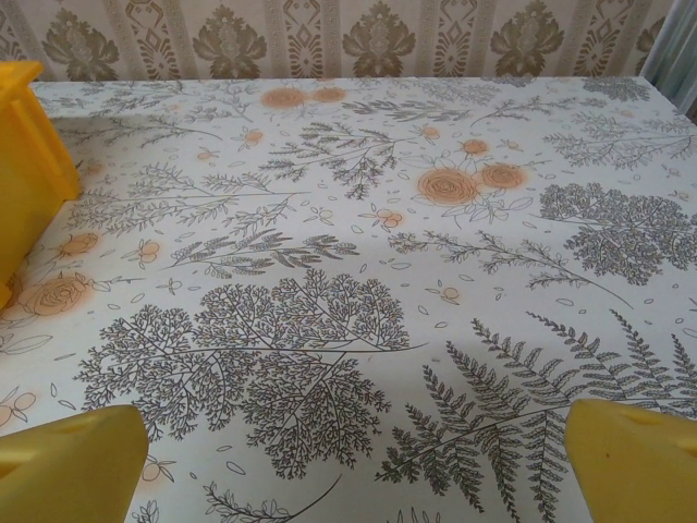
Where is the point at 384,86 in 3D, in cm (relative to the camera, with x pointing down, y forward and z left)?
(-16.1, 39.2, -3.1)

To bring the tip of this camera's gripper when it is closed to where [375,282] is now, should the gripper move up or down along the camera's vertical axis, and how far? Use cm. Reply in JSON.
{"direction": "up", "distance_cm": 2.4}

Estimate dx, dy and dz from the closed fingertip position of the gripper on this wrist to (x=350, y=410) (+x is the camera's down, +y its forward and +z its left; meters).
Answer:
(0.028, 0.089, 0.002)

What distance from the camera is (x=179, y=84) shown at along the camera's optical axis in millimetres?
401

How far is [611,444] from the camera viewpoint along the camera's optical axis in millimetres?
79

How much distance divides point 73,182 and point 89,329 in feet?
0.40

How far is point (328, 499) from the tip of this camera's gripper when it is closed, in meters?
0.09

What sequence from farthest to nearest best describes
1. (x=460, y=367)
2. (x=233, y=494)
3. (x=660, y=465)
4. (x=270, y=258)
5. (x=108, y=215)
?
1. (x=108, y=215)
2. (x=270, y=258)
3. (x=460, y=367)
4. (x=233, y=494)
5. (x=660, y=465)

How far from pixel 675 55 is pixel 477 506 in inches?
17.82

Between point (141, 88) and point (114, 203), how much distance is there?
17.3cm

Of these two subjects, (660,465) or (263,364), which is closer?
(660,465)

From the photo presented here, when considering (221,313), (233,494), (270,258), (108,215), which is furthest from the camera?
(108,215)

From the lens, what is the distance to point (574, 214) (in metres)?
0.27

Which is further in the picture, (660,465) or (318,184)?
(318,184)

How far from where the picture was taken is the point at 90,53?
0.40 metres

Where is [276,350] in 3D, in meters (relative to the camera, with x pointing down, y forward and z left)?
(0.042, 0.203, 0.036)

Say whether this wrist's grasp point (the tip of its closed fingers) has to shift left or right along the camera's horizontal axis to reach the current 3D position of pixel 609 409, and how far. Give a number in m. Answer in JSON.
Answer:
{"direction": "right", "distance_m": 0.049}

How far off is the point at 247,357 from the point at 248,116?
23.3cm

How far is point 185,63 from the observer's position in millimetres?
410

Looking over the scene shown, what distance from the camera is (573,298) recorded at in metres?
0.22

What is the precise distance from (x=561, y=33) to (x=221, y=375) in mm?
425

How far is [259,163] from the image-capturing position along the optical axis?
1.014 ft

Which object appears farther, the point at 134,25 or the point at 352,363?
the point at 134,25

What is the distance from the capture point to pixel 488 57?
414mm

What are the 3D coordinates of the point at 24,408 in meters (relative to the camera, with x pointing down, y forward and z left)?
(0.064, 0.184, 0.143)

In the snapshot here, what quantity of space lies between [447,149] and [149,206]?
8.42 inches

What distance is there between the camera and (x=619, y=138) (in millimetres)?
329
